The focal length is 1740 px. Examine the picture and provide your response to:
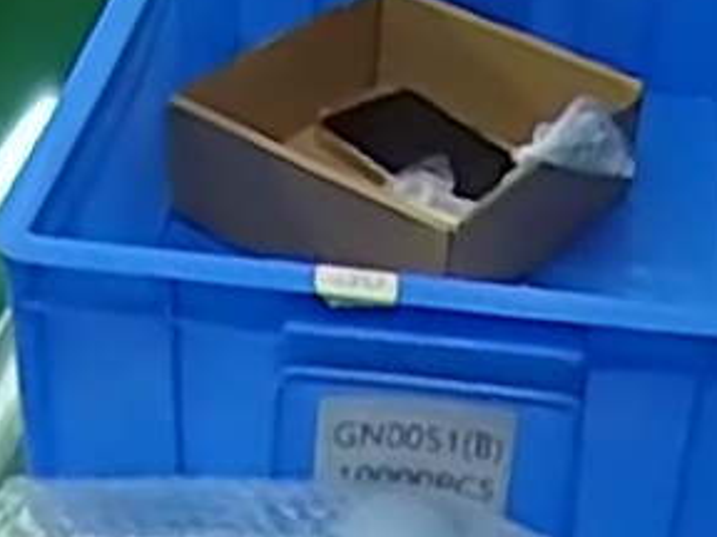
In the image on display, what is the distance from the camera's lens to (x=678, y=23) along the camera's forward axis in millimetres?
1048

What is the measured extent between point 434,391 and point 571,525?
0.337ft

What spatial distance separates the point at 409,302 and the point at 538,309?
0.160 feet

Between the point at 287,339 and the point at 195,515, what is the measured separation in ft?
0.259

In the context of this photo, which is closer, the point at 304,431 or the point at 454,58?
the point at 304,431

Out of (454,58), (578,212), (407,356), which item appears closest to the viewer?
(407,356)

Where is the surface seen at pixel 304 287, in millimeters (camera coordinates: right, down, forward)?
(-20, 7, 656)

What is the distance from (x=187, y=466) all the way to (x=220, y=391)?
0.140 feet

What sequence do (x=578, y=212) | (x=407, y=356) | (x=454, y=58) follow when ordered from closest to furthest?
1. (x=407, y=356)
2. (x=578, y=212)
3. (x=454, y=58)

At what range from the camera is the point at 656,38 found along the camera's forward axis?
1.067m

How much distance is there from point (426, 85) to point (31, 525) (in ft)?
1.451

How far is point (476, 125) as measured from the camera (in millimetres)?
1032

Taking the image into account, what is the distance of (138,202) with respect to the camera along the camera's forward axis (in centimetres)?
93.4

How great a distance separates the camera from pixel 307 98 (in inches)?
40.87

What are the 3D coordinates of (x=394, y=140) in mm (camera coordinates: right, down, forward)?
(22, -78, 1060)

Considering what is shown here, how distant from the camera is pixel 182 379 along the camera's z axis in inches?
27.29

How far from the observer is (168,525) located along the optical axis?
0.682 meters

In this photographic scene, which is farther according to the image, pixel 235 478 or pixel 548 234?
pixel 548 234

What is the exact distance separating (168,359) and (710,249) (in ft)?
1.201

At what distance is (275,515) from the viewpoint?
27.20 inches

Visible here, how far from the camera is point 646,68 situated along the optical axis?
1.085 meters

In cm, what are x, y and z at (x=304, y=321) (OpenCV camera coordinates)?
(-2.0, 2.0, 66.0)
